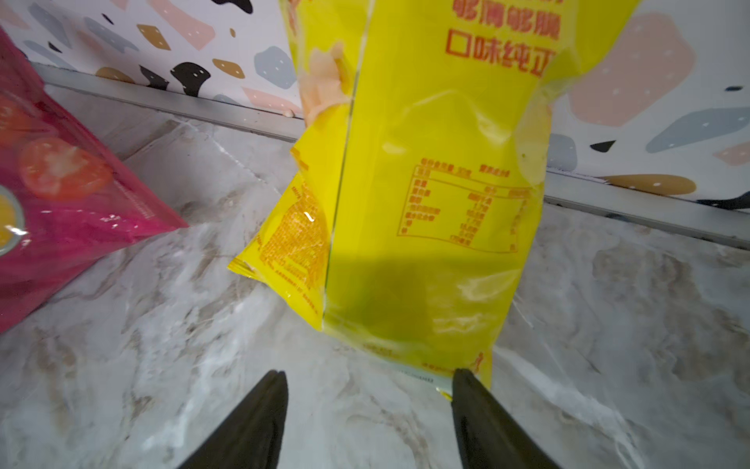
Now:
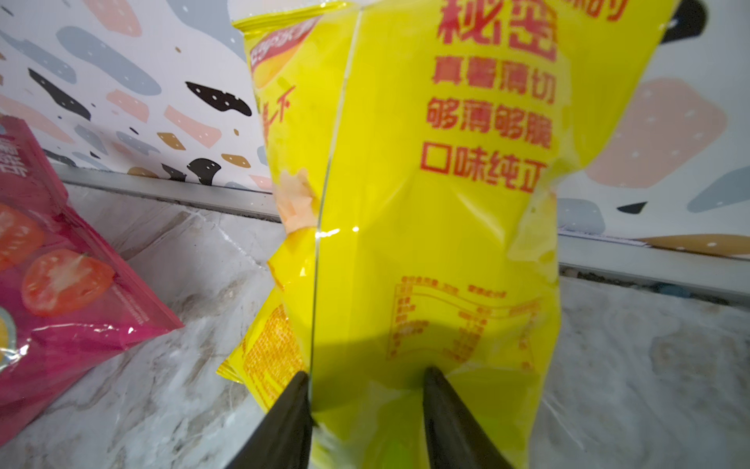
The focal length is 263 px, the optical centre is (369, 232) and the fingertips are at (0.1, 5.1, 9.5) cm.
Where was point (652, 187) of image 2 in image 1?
[622, 126]
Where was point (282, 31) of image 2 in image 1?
out of view
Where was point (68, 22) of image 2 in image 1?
out of view
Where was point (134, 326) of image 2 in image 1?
[140, 220]
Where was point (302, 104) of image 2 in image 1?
out of view
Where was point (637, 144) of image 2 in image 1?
[618, 81]
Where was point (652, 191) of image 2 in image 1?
[622, 130]
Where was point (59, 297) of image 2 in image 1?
[62, 183]
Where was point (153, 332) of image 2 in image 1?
[160, 228]
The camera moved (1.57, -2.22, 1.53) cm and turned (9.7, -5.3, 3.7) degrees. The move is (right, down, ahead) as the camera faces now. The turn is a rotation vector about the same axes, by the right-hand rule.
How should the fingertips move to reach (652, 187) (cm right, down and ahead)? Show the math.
Match in image 1: (622, 126)
Lens distortion: small, but non-square pixels can throw off triangulation
Depth by eye ≈ 14.2 cm
Right of the camera = (x − centre x) × depth / focal length = (652 − 369) × 14.2 / 263 = 15.3 cm
Down from the camera = (y − centre y) × depth / focal length = (187 − 232) × 14.2 / 263 = -2.4 cm
Offset = (right, down, depth) − fingertips = (15.3, -2.4, 14.2) − (0.1, 5.1, 9.5) = (15.2, -7.5, 4.7) cm
Between the fingers? no
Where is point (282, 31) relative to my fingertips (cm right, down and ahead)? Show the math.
Match in image 1: out of view, so can't triangulate
Depth by eye ≈ 10.5 cm
Right of the camera ≈ -3.5 cm
Down from the camera ≈ -7.5 cm
Offset = (right, down, depth) − fingertips = (-3.5, -7.5, 10.5) − (0.1, 5.1, 9.5) = (-3.6, -12.6, 1.0) cm
Between the fingers? no
